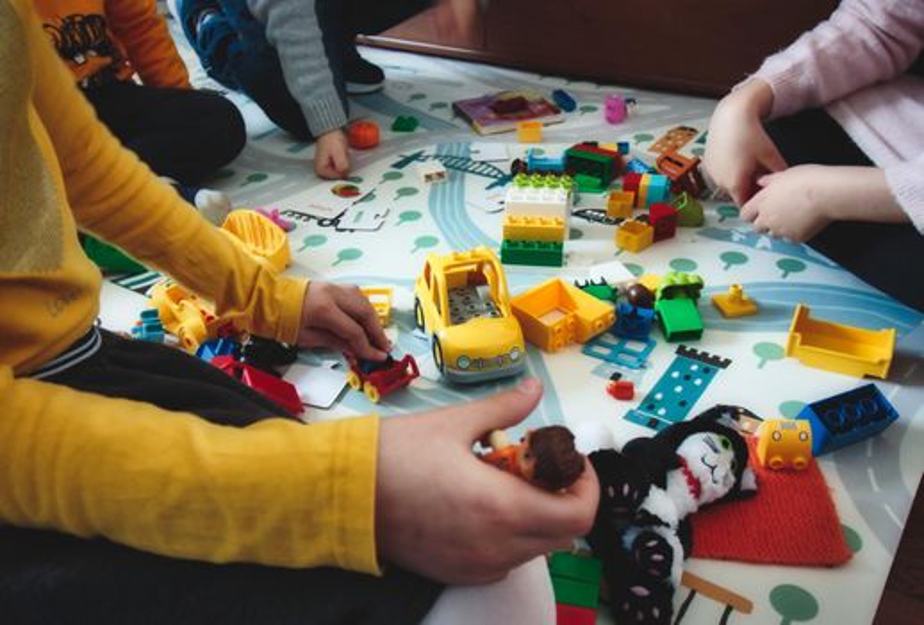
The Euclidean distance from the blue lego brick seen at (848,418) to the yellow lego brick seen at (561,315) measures 26.3 cm.
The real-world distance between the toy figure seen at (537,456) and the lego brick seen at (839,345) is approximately 45.1 cm.
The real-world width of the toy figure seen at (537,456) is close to 2.9 cm.
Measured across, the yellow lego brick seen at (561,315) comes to 6.1 cm.
